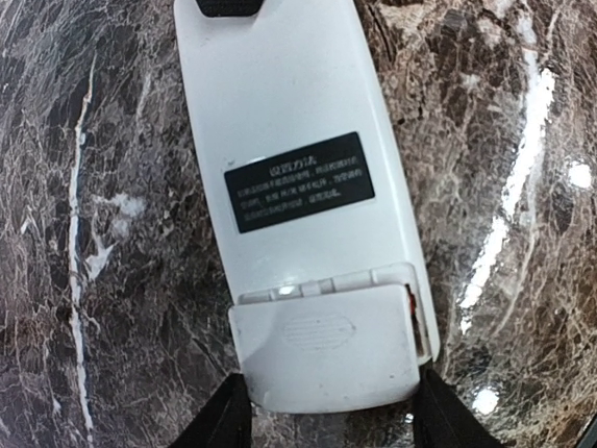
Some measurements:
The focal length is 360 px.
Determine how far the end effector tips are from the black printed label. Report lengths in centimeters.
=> Close to 6 centimeters.
